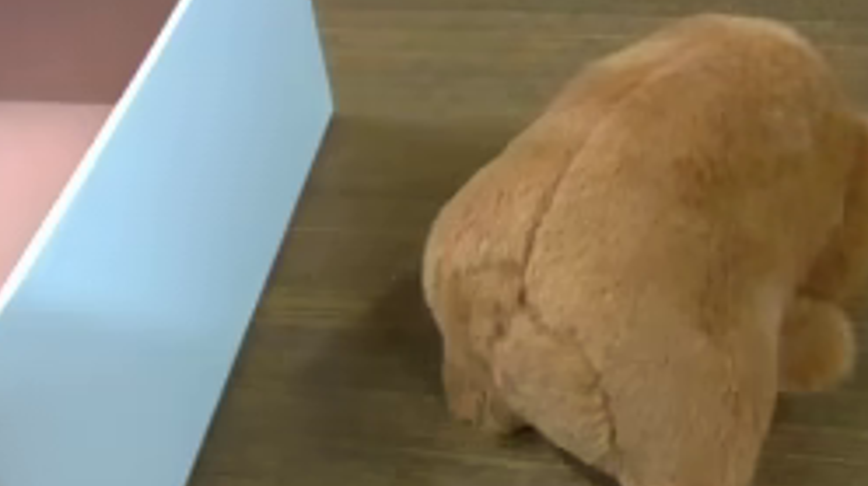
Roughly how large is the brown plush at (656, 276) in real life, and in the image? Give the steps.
Actual size: about 9.9 cm
Endpoints: (530, 429), (830, 68)
Size in pixels = sqrt((830 - 530)^2 + (429 - 68)^2) = 469 px
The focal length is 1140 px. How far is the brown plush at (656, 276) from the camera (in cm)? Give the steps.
Depth = focal length * actual size / size in pixels = 1140 * 9.9 / 469 = 24.1 cm
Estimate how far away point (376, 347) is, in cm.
30.3
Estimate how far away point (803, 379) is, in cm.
27.4
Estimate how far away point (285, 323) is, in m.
0.312
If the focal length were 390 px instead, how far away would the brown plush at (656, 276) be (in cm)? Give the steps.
Depth = focal length * actual size / size in pixels = 390 * 9.9 / 469 = 8.2 cm
